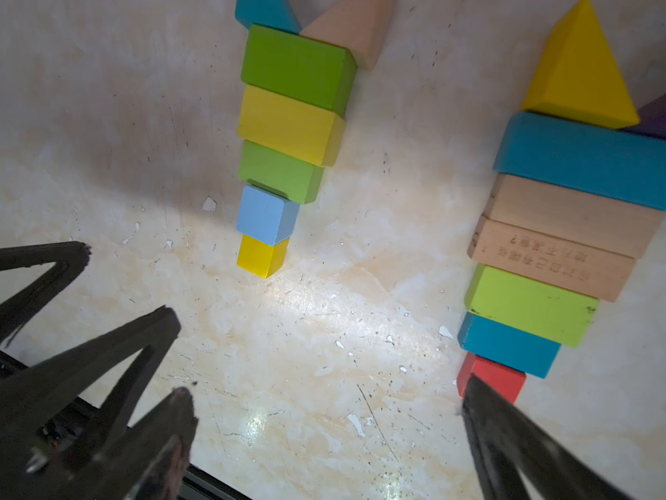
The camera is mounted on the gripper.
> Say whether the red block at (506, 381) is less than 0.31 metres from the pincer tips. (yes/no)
Yes.
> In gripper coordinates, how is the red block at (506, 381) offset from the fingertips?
Right 0.110 metres, then down 0.064 metres, then forward 0.058 metres.
